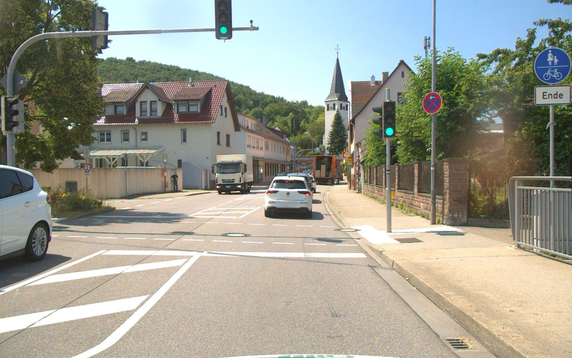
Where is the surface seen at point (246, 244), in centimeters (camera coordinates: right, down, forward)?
(-97, 143, 1060)

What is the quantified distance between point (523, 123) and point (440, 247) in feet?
18.7

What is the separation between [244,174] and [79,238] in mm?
28506

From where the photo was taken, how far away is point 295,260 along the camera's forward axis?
8.70 meters

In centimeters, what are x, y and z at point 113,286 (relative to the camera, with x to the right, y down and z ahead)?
(-239, 143, 650)

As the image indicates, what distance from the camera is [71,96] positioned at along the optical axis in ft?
57.4

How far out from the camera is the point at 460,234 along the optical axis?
37.1 feet

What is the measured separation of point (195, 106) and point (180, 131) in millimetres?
3085

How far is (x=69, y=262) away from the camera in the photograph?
8.27 meters

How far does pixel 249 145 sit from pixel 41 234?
58.2 metres

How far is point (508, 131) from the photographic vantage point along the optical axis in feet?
46.5

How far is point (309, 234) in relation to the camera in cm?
1255

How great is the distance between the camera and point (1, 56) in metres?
16.2

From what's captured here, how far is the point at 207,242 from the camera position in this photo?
10.8 m

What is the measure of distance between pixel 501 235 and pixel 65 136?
18151mm

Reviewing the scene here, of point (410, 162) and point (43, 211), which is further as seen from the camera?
point (410, 162)

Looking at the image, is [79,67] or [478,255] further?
[79,67]

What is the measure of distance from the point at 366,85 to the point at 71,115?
55.3 m

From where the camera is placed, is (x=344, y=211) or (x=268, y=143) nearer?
(x=344, y=211)

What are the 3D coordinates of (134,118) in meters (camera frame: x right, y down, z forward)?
(-17.05, -6.00, 52.65)

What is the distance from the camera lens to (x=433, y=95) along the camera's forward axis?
13.8 meters

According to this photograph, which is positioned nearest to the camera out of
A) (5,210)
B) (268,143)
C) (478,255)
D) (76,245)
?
(5,210)

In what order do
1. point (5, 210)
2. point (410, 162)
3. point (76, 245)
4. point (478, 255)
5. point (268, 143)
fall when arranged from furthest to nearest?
point (268, 143)
point (410, 162)
point (76, 245)
point (478, 255)
point (5, 210)
